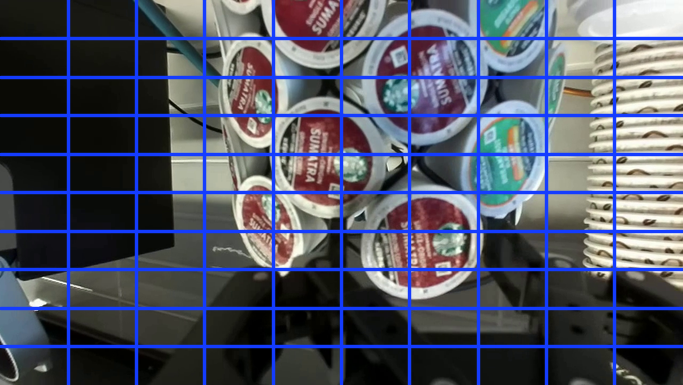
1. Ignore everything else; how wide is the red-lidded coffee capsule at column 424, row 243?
About 5.0 centimeters.
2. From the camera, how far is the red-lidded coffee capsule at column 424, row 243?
About 15.6 centimeters.
